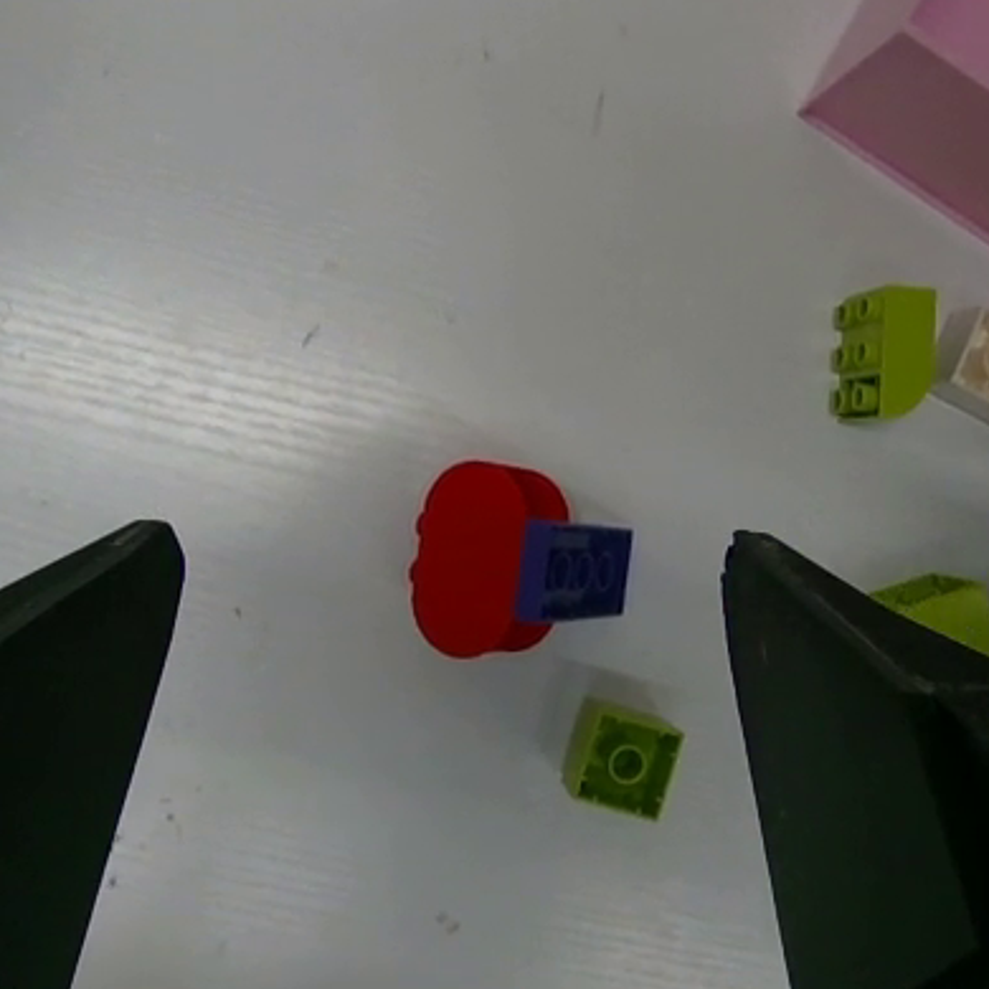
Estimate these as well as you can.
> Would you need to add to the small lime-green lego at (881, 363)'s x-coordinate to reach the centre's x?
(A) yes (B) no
(B)
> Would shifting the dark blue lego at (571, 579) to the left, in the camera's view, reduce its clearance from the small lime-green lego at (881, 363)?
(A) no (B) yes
(A)
